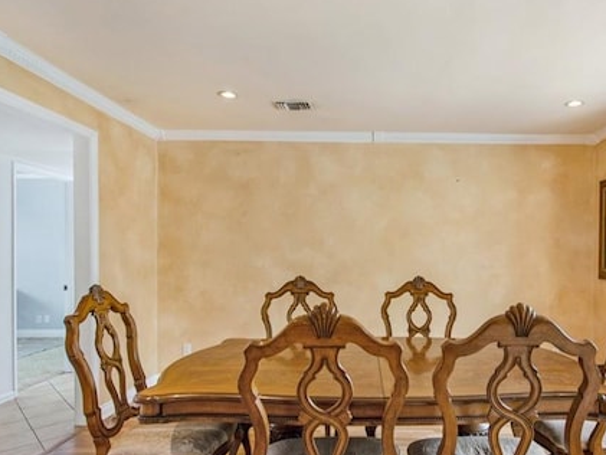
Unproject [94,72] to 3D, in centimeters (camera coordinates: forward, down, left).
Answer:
(305, -97, 130)

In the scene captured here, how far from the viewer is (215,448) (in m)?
1.91

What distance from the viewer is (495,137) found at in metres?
3.98

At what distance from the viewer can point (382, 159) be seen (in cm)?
414

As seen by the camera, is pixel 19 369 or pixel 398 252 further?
pixel 19 369

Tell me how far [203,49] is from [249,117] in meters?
1.24

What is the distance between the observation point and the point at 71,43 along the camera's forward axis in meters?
2.66

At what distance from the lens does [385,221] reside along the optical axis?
4115 mm

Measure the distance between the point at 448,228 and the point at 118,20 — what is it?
119 inches

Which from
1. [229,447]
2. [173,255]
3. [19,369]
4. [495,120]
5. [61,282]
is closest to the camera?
[229,447]

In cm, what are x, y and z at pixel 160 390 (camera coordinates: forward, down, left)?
(172, 64, 54)

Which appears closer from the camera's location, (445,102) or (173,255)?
(445,102)

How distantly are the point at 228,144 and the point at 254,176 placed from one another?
0.39 meters

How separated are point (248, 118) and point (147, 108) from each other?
2.57 feet

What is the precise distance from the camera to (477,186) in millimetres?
4008

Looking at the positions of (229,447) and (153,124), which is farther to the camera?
(153,124)

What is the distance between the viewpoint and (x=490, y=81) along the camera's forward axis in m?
2.80

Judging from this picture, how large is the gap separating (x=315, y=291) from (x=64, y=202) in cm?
526

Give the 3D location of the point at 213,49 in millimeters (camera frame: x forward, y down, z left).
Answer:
(2606, -995, 480)

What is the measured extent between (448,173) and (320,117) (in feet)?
4.44

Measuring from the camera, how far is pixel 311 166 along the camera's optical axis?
4.24m

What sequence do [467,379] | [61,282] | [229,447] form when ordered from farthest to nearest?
1. [61,282]
2. [229,447]
3. [467,379]

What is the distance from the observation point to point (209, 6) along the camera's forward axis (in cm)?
216
